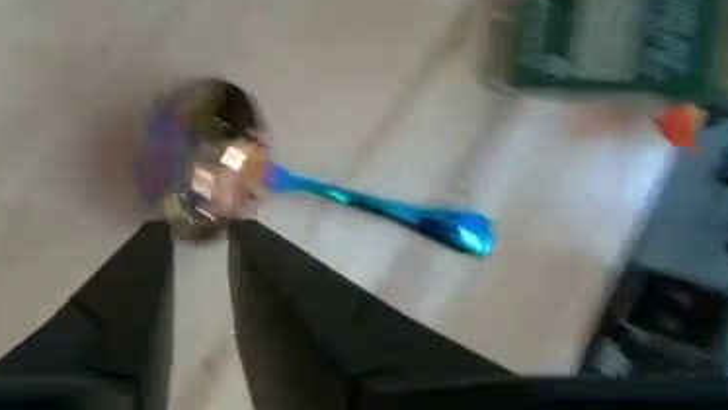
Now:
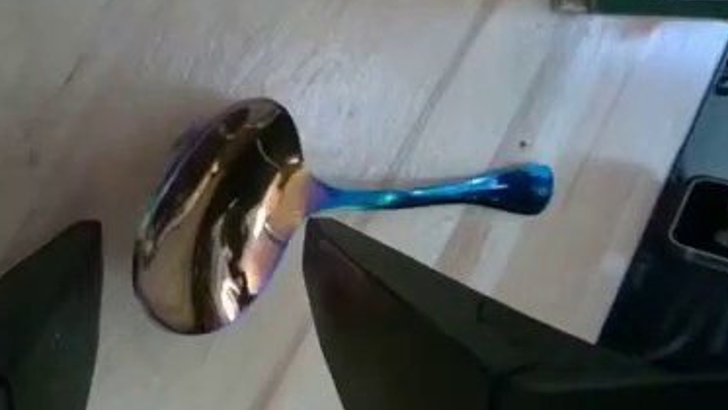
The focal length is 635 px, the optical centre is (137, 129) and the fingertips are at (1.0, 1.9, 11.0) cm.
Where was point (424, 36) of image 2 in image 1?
[367, 79]
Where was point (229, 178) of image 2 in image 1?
[197, 126]
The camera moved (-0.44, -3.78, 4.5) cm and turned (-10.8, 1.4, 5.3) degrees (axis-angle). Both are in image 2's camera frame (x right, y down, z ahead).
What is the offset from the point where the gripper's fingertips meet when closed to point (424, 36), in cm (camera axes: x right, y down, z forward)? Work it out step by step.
Match in image 1: (367, 79)
Lens distortion: small
With the camera's turn undone = (367, 79) rotated by (10.8, -1.4, -5.3) degrees = (346, -65)
Shift in y = -65 − 36 = -101 px
Pixels from centre = -65 − 129 = -194 px
Depth = (focal length × move down − pixels from centre × move ahead) / shift = (635 × (-3.78) − (-194) × 4.5) / (-101) = (-2400.3 − (-873)) / (-101) = -1527.3 / (-101) = 15.1 cm
Right of the camera = (x − centre x) × depth / focal length = (424 − 137) × 15.1 / 635 = 6.8 cm
Down from the camera = (y − centre y) × depth / focal length = (36 − 129) × 15.1 / 635 = -2.2 cm
From the fingertips = (right, down, depth) − fingertips = (6.8, -2.2, 15.1) − (1.0, 1.9, 11.0) = (5.8, -4.1, 4.1) cm
Would closing now pinch that exact spot? no
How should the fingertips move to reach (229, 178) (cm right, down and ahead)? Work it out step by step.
Match in image 1: (197, 126)
Lens distortion: small
With the camera's turn undone = (197, 126) rotated by (10.8, -1.4, -5.3) degrees = (176, 0)
Shift in y = 0 − 178 = -178 px
Pixels from centre = 0 − 129 = -129 px
Depth = (focal length × move down − pixels from centre × move ahead) / shift = (635 × (-3.78) − (-129) × 4.5) / (-178) = (-2400.3 − (-580.5)) / (-178) = -1819.8 / (-178) = 10.2 cm
Right of the camera = (x − centre x) × depth / focal length = (229 − 137) × 10.2 / 635 = 1.5 cm
Down from the camera = (y − centre y) × depth / focal length = (178 − 129) × 10.2 / 635 = 0.8 cm
From the fingertips = (right, down, depth) − fingertips = (1.5, 0.8, 10.2) − (1.0, 1.9, 11.0) = (0.5, -1.1, -0.8) cm
Would closing now pinch that exact spot? maybe
